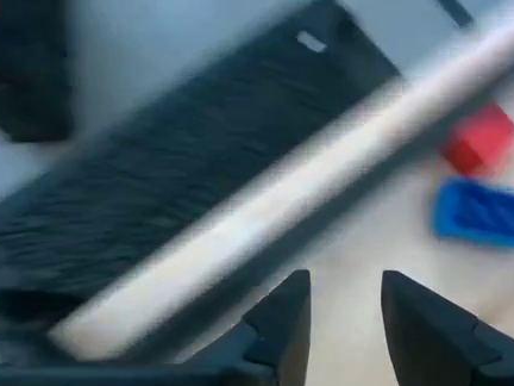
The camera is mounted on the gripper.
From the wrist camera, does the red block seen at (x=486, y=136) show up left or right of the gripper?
right
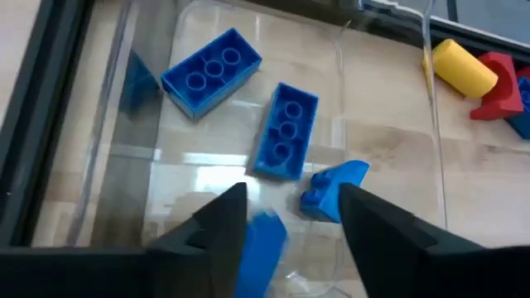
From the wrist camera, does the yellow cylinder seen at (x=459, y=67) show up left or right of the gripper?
right
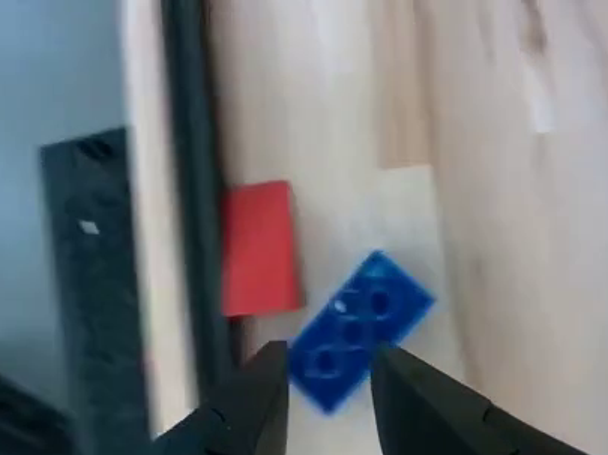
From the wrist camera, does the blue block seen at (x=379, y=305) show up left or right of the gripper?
right
